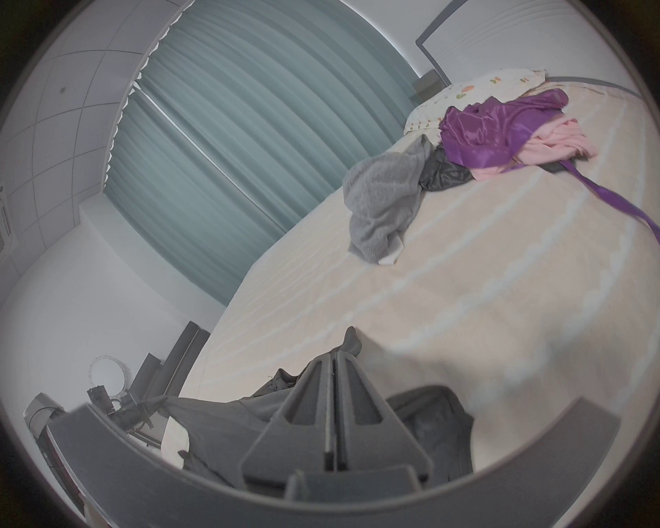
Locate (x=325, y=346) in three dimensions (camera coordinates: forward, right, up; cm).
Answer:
(24.0, -0.6, -11.8)

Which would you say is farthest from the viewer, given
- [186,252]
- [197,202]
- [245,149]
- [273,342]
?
[186,252]

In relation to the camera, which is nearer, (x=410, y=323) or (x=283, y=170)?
(x=410, y=323)

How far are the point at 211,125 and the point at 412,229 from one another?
1761mm

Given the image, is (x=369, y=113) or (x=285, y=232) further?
(x=285, y=232)

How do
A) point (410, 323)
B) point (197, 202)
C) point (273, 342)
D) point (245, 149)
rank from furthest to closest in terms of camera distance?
point (197, 202) → point (245, 149) → point (273, 342) → point (410, 323)

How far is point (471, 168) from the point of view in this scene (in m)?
0.236

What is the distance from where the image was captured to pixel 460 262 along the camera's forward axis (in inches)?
6.95

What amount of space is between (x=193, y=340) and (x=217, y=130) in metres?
2.293

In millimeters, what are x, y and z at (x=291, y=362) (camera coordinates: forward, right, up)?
(267, -63, -161)

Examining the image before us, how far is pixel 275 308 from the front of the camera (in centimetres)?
46.2

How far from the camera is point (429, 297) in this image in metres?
0.180

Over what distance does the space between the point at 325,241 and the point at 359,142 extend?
1.133m

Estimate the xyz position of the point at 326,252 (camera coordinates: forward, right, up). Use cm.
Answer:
(47.1, -0.7, 3.0)

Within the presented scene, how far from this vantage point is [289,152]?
1.250m

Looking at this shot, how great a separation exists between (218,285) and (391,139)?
8.134ft

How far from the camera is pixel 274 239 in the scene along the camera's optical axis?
1663mm

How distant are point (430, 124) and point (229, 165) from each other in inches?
58.69

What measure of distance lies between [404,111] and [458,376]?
5.516 feet

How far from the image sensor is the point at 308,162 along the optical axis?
129.2cm

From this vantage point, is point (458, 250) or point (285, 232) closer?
point (458, 250)

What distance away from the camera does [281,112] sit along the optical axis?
1.079 metres

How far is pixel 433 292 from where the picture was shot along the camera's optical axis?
18.1 cm
